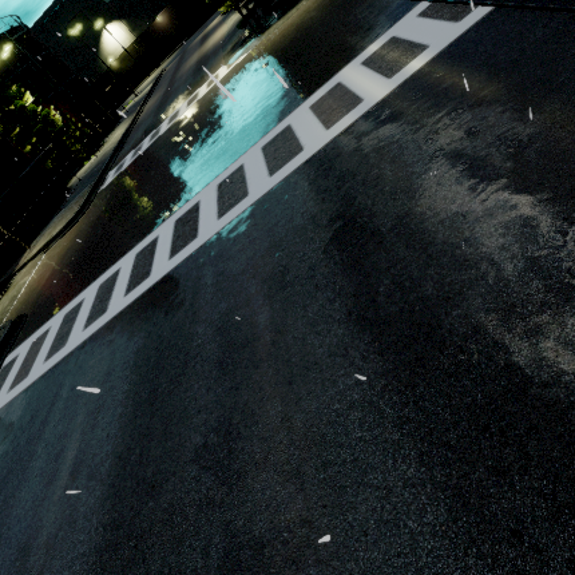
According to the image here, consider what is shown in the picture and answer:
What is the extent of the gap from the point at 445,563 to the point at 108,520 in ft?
12.9

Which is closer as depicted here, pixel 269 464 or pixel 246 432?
pixel 269 464

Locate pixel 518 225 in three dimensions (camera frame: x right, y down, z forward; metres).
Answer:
(2.07, -0.57, 3.83)

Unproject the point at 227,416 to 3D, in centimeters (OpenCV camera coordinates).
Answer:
(-66, 141, 479)

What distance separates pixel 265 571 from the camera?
3.40 m

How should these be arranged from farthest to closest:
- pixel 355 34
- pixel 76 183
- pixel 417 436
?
pixel 76 183
pixel 355 34
pixel 417 436

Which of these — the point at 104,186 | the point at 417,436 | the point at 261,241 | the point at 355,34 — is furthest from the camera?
the point at 104,186

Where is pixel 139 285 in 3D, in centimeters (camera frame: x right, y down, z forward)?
(-322, -6, 927)

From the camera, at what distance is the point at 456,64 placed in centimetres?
632

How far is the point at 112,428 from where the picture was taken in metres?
6.24

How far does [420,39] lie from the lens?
7765 mm

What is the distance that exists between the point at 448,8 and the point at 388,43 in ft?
4.23

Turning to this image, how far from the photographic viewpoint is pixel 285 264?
597 centimetres

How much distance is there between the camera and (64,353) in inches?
380

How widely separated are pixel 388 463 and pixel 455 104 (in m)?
4.72

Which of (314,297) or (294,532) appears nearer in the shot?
(294,532)

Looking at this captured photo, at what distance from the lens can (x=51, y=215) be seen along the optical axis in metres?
28.5

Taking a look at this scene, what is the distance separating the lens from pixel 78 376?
8.31 meters

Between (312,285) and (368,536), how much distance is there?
283 cm

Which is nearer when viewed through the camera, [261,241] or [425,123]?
[425,123]

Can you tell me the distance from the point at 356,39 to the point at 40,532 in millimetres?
11489

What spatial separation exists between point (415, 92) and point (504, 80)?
1584mm

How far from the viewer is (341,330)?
14.6 feet
